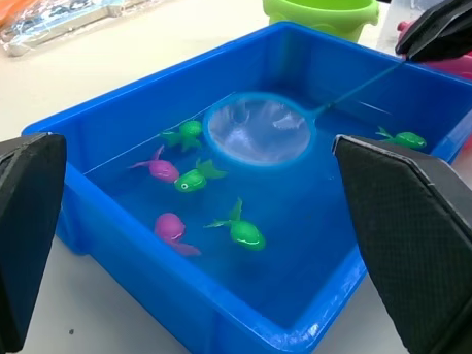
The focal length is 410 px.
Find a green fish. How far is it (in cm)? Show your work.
Location: (190, 132)
Edges: (166, 140), (201, 133)
Apparent span = sqrt((201 - 166)^2 + (140 - 133)^2) = 36 px
Actual span ≈ 2.7 cm
Distance = focal length * actual span / apparent span = 410 * 2.7 / 36 = 30.8 cm
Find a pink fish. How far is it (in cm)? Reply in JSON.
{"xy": [169, 227], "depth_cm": 24.6}
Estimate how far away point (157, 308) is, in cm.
20.5
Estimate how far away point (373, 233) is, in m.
0.081
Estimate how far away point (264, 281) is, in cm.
22.3
